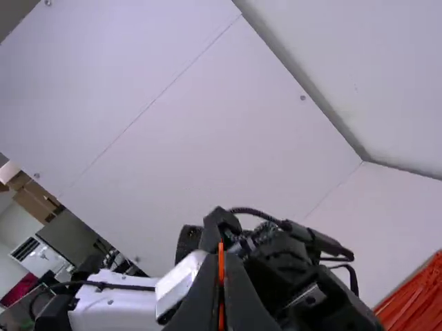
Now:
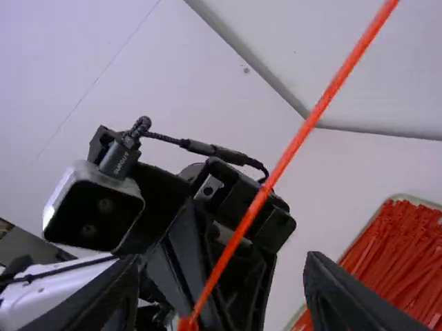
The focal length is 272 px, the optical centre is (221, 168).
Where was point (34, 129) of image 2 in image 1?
[102, 130]
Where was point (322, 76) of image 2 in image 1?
[381, 113]
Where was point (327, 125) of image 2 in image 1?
[377, 159]
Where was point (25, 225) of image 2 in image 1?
[80, 214]
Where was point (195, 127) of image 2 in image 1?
[245, 146]
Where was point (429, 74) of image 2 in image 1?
out of view
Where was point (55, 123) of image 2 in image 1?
[120, 127]
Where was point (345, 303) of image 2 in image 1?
on the gripper
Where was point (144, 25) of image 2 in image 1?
[212, 47]
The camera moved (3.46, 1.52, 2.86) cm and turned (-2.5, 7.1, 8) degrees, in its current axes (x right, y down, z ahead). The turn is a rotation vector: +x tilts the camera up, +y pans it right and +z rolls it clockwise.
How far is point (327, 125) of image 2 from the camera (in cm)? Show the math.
Same point in image 1: (377, 159)
Lens distortion: small
Without the rotation = (377, 159) rotated by (2.5, -7.1, -8) degrees = (332, 130)
Parallax in x = 332 - 327 = 5 px, too small to triangulate
Estimated depth ≈ 88.1 cm
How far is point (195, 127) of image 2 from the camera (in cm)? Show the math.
Same point in image 1: (245, 146)
Lens distortion: small
Without the rotation = (245, 146) rotated by (2.5, -7.1, -8) degrees = (207, 133)
Parallax in x = 207 - 195 = 12 px
Pixels from centre = 207 - 221 = -14 px
Depth = (focal length * move right - pixels from centre * move ahead) / parallax = (272 * 3.46 - (-14) * 2.86) / 12 = (941.12 - (-40.04)) / 12 = 981.16 / 12 = 81.8 cm
